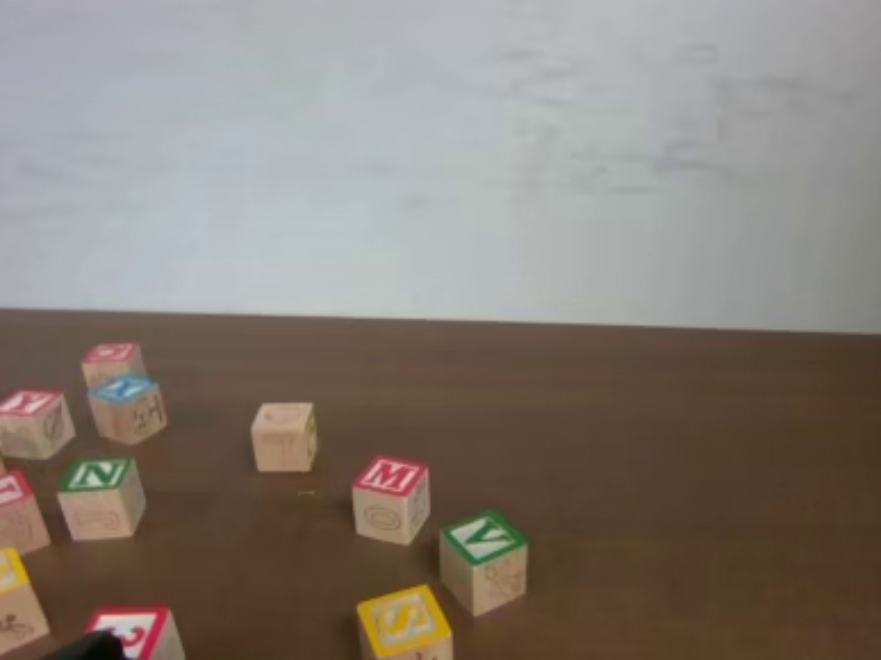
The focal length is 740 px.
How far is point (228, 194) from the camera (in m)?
0.58
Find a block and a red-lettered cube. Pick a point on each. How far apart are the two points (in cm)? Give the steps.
Block: at (404, 629), depth ≈ 28.6 cm
Red-lettered cube: at (1, 513), depth ≈ 35.2 cm
Offset in the image plane ≈ 20.5 cm
Depth offset = 35.2 - 28.6 = 6.6 cm
Total distance = sqrt(offset in the image plane^2 + depth offset^2) = sqrt(20.5^2 + 6.6^2) = 21.5 cm
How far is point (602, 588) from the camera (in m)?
0.35
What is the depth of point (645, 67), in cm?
52.3
